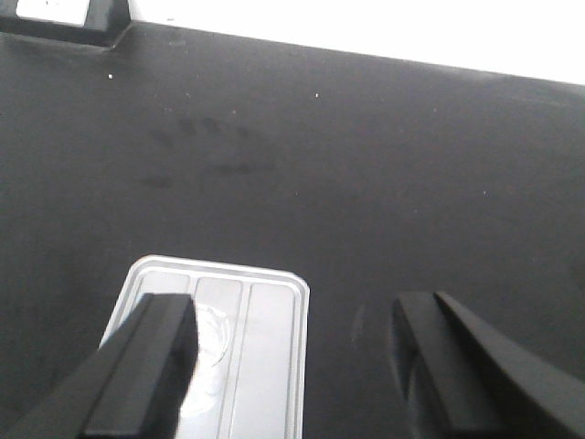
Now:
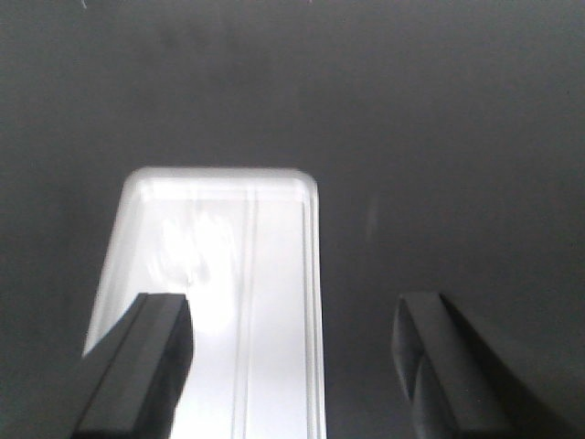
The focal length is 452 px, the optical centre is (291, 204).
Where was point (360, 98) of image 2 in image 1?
[356, 202]
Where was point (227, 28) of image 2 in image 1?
[239, 124]
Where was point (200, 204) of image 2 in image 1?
[194, 288]
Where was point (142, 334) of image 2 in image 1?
on the gripper
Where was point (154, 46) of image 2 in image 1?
[169, 131]
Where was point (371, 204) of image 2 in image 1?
[360, 306]
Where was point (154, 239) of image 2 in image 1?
hidden
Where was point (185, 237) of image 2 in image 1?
hidden
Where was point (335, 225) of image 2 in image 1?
[323, 324]
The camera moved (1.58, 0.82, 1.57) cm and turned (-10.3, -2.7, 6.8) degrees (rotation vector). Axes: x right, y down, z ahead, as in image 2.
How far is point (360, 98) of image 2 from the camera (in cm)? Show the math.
Match in image 1: (356, 202)
Lens distortion: small
With the camera's turn undone = (356, 202) rotated by (10.3, 2.7, -6.8) degrees = (374, 110)
Parallax in x = 374 - 360 = 14 px
Pixels from centre = 374 - 291 = 83 px
Depth = (focal length · move right - pixels from centre · move ahead) / parallax = (452 · 1.58 - 83 · 1.57) / 14 = (714.16 - 130.31) / 14 = 583.85 / 14 = 41.7 cm
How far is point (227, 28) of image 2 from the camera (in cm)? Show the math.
Match in image 1: (239, 124)
Lens distortion: small
With the camera's turn undone = (239, 124) rotated by (10.3, 2.7, -6.8) degrees = (244, 43)
Parallax in x = 244 - 227 = 17 px
Pixels from centre = 244 - 291 = -47 px
Depth = (focal length · move right - pixels from centre · move ahead) / parallax = (452 · 1.58 - (-47) · 1.57) / 17 = (714.16 - (-73.79)) / 17 = 787.95 / 17 = 46.4 cm
